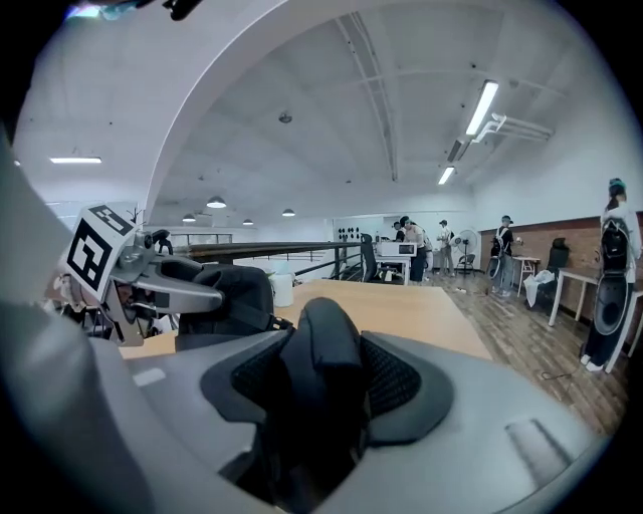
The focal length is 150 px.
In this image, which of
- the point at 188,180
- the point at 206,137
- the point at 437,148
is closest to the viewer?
the point at 206,137

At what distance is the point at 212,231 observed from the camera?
17.448 feet

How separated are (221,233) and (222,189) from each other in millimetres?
1748

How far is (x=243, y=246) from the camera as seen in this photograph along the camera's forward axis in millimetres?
741

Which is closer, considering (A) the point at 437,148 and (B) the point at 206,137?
(B) the point at 206,137

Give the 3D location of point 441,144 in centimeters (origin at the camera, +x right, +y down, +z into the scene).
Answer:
(295.7, -276.1, 265.4)

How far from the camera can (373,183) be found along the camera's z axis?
525.7 centimetres

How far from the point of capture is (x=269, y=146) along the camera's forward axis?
324.1cm

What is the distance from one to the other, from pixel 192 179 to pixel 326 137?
4550 mm

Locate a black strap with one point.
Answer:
[327,345]

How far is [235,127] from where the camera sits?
2.398 m

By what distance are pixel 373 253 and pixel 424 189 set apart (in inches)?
167.40

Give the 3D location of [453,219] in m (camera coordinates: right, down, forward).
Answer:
(4.503, -1.233, 4.160)

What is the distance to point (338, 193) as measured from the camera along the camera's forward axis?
5600 millimetres

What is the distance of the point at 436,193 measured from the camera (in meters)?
4.359

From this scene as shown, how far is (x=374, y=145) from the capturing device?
332.9 centimetres

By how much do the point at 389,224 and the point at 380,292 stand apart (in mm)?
5129

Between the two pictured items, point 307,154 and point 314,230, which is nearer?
point 307,154
